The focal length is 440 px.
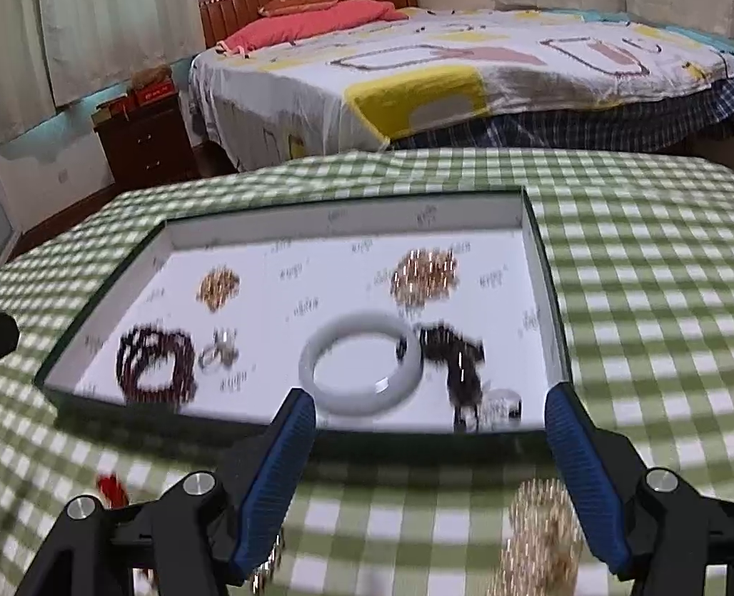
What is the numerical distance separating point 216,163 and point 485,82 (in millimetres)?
1928

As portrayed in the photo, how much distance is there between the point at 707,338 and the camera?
0.203 meters

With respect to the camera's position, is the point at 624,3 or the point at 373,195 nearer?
the point at 373,195

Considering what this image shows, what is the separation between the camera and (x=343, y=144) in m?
0.567

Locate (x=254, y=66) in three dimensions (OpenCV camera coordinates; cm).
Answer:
(-33.0, -63.1, 106.4)

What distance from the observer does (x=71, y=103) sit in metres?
1.785

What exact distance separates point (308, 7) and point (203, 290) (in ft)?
7.020

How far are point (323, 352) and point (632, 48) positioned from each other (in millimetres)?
1154

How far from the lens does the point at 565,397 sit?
0.325 ft

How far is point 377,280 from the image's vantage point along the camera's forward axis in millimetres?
305

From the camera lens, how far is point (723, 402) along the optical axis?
0.168 meters

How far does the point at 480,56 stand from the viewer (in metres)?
0.672

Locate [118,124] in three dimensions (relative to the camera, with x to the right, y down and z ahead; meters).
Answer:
(-1.248, -0.823, 1.776)

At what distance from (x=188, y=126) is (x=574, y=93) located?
2136 mm

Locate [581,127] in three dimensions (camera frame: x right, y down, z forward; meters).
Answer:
(0.398, -0.325, 0.710)

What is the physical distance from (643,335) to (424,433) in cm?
15.3

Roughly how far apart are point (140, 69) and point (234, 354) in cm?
237.9

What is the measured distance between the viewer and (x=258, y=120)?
0.930m

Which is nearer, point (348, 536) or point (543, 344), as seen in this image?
point (348, 536)

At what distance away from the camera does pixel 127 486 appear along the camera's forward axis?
0.204 m

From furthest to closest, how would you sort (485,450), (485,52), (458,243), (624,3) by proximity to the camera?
(624,3) → (485,52) → (458,243) → (485,450)

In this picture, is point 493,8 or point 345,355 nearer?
point 345,355

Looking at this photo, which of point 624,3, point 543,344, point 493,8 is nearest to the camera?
point 543,344
